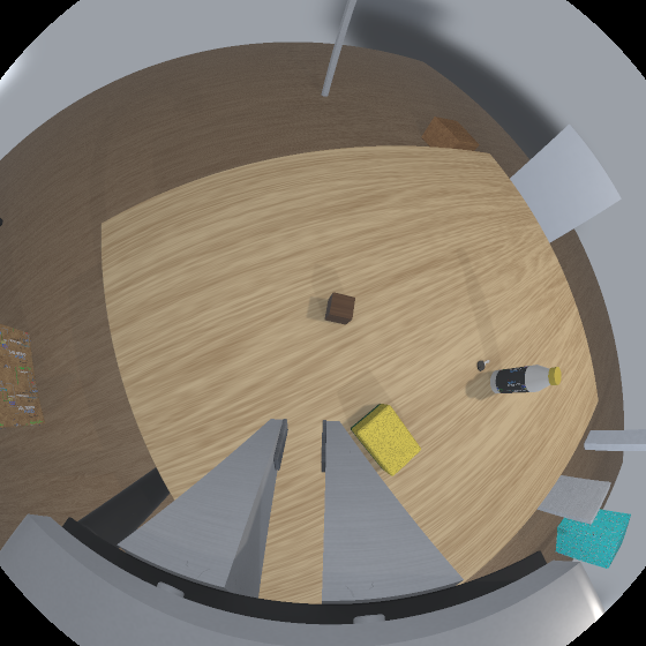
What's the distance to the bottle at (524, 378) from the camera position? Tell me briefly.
The camera is 12.9 inches from the bottle at (524, 378).
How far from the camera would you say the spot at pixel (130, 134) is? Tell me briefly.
The depth is 47.3 inches.
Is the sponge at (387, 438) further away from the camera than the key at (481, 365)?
No.
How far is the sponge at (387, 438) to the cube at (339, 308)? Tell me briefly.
That's roughly 7.7 inches.
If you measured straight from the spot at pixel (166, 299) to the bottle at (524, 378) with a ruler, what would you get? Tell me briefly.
They're about 23.6 inches apart.
